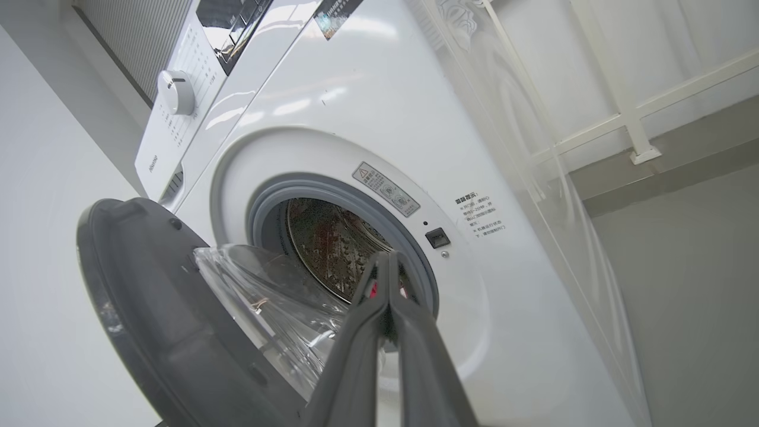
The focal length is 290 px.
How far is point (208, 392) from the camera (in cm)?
16.9
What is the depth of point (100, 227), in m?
0.195
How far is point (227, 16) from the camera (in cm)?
29.0
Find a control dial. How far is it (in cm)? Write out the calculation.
Position in the image: (175, 93)
Endpoints: (176, 70), (176, 114)
Size in the image = 114 − 70 = 44 px
Real size ≈ 5.3 cm
Distance = focal length × real size ÷ size in the image = 290 × 5.3 ÷ 44 = 34.9 cm
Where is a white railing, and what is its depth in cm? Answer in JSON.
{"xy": [628, 112], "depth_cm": 81.2}
